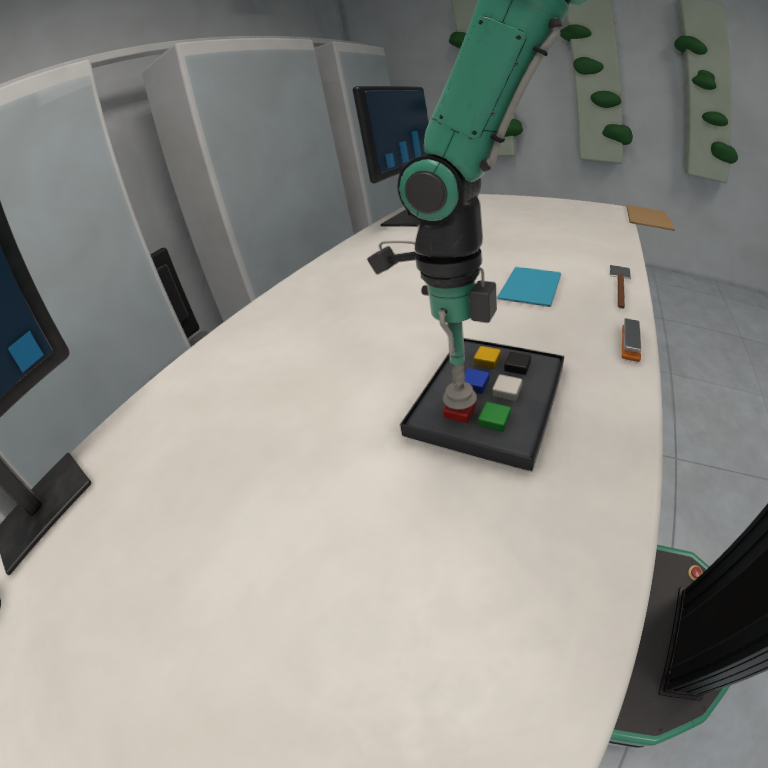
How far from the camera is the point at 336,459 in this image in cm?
52.2

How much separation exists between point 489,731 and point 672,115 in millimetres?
3366

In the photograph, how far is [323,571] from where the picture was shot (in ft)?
1.286

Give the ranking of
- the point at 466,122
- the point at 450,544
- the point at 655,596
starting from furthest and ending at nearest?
1. the point at 655,596
2. the point at 450,544
3. the point at 466,122

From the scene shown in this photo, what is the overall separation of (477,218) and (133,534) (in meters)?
0.605

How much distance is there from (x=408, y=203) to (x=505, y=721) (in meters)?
0.481

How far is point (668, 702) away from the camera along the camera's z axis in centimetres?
49.1

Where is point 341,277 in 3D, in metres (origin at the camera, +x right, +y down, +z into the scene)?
(-0.117, -0.292, 1.032)

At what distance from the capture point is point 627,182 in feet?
7.521

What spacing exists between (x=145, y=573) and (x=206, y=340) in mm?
615

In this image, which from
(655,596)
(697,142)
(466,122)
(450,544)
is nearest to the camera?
(466,122)

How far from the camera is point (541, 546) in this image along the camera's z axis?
0.369 metres

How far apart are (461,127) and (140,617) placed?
2.059 feet

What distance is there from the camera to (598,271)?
845mm

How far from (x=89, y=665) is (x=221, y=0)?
3.173 metres

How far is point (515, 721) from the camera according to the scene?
234mm

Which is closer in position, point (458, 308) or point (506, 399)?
point (458, 308)

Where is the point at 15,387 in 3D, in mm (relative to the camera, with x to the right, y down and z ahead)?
(-621, 6, 443)

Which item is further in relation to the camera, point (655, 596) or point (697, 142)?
point (697, 142)

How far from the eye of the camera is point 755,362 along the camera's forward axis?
5.069ft

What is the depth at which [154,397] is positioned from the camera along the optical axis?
0.730 m

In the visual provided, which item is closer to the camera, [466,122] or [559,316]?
[466,122]

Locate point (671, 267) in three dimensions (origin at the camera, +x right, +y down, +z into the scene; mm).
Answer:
(2371, -961, 2480)
